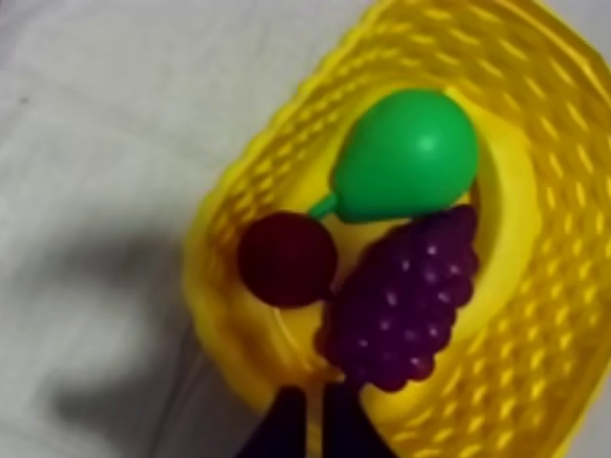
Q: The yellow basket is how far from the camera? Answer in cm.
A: 27.0
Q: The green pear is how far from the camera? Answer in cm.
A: 25.6
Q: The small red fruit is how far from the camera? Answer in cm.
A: 25.5
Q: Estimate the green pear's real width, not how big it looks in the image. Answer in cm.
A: 7.0
